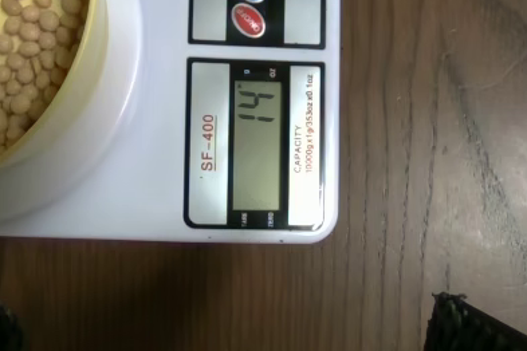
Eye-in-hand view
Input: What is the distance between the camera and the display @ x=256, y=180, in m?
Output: 0.174 meters.
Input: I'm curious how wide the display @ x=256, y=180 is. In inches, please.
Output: 0.7 inches.
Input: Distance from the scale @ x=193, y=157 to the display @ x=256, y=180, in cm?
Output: 2.7 centimeters.
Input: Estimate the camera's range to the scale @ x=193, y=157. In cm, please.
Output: 17.4 centimeters.
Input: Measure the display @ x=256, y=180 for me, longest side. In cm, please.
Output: 5.1 centimeters.
